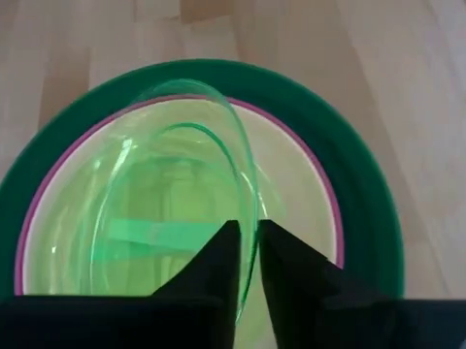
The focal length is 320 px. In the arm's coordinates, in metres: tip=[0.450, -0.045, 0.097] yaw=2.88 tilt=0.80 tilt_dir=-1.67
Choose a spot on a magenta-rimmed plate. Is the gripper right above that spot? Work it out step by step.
Magenta-rimmed plate: at (24, 257)
Going straight down, the gripper lands at: (261, 274)
Error right in the image ≈ -0.140 m
Error up in the image ≈ 0.007 m
Image right, in the arm's axes = (cos(yaw), sin(yaw)) = (cos(2.88), sin(2.88)) = (-0.966, 0.259)
Image up, in the arm's axes = (-sin(yaw), cos(yaw)) = (-0.259, -0.966)
Move = error right × image right + error up × image up = -0.140 × (-0.966, 0.259) + 0.007 × (-0.259, -0.966) = (0.133, -0.043) m
Target = tip + move = (0.450, -0.045) + (0.133, -0.043) = (0.583, -0.088) m
Distance to move = √(0.133² + (-0.043)²) = 0.140 m
Lined up (within 0.02 m)? 0.140 ≥ 0.02, so no
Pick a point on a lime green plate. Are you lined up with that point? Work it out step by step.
Lime green plate: at (138, 241)
Going straight down, the gripper lands at: (261, 274)
Error right in the image ≈ -0.073 m
Error up in the image ≈ 0.018 m
Image right, in the arm's axes = (cos(yaw), sin(yaw)) = (cos(2.88), sin(2.88)) = (-0.966, 0.259)
Image up, in the arm's axes = (-sin(yaw), cos(yaw)) = (-0.259, -0.966)
Move = error right × image right + error up × image up = -0.073 × (-0.966, 0.259) + 0.018 × (-0.259, -0.966) = (0.066, -0.036) m
Target = tip + move = (0.450, -0.045) + (0.066, -0.036) = (0.516, -0.081) m
Distance to move = √(0.066² + (-0.036)²) = 0.075 m
Lined up (within 0.02 m)? 0.075 ≥ 0.02, so no
